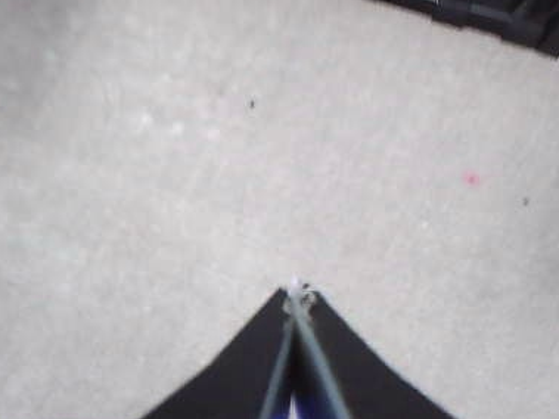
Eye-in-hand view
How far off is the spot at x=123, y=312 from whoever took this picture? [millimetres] around 438 millimetres
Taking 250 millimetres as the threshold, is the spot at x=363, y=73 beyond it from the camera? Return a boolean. true
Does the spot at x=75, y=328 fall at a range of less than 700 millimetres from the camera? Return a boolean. true
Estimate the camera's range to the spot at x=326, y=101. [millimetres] around 458 millimetres
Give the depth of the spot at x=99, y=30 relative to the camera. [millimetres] around 484 millimetres
